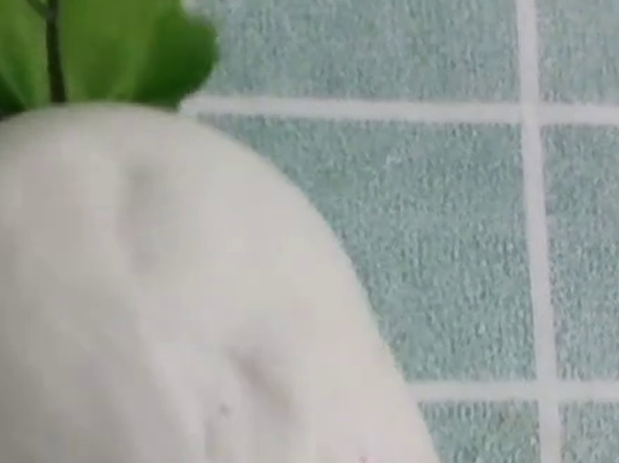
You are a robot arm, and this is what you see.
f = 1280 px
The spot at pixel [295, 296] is 42 mm above the table.
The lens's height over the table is 159 mm.
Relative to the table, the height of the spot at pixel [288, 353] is 45 mm.
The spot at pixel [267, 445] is 47 mm above the table.
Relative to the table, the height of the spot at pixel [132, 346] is 47 mm.
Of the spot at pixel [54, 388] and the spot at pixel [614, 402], the spot at pixel [54, 388] is higher.
